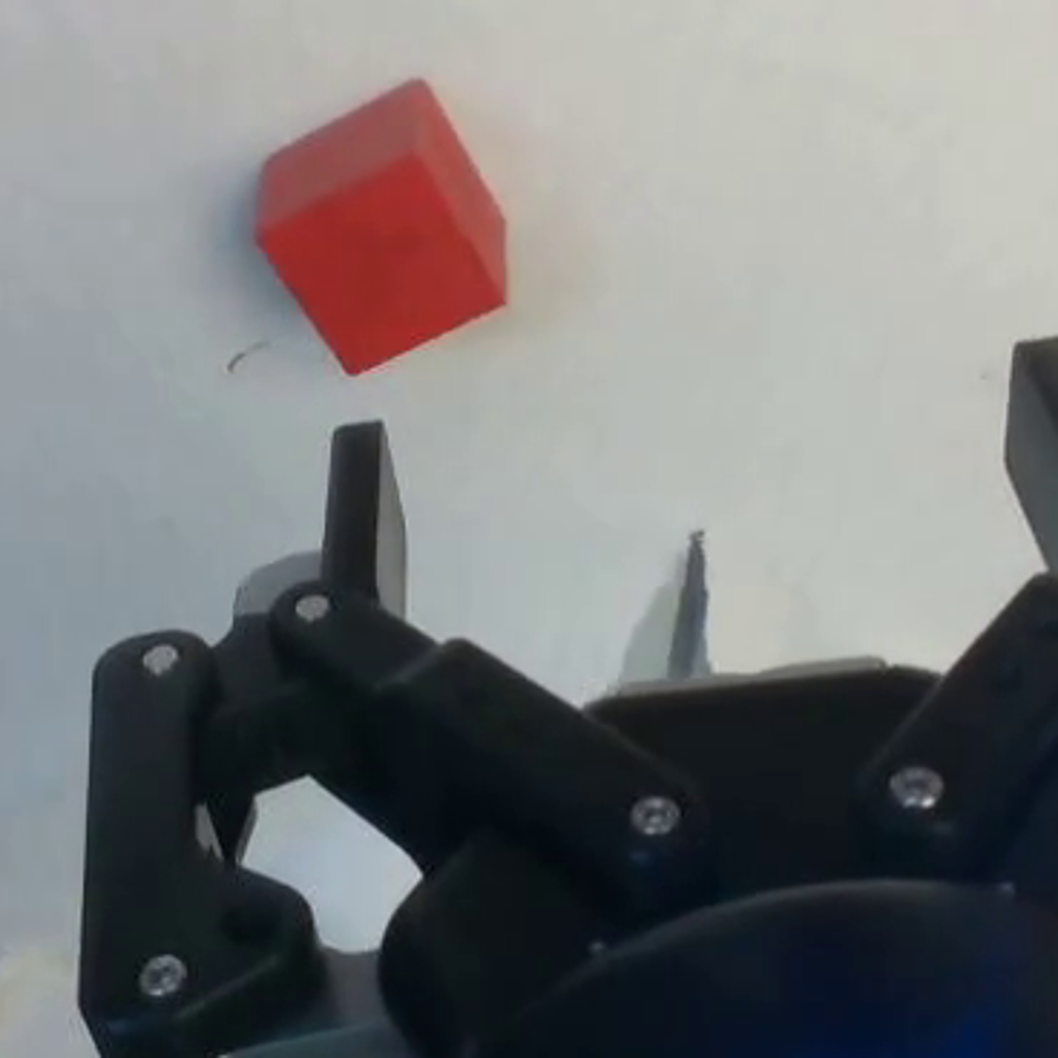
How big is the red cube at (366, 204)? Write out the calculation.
Real size ≈ 6.5 cm
Edges: (324, 128), (440, 334)
Size in the image = √((440 − 324)² + (334 − 128)²) = 236 px
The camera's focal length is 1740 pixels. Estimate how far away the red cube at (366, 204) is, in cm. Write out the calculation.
Depth = focal length × real size / size in the image = 1740 × 6.5 / 236 = 47.9 cm
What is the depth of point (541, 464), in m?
0.55
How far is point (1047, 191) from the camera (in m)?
0.50
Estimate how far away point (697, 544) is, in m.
0.57
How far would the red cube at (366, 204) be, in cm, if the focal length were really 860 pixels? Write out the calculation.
Depth = focal length × real size / size in the image = 860 × 6.5 / 236 = 23.7 cm
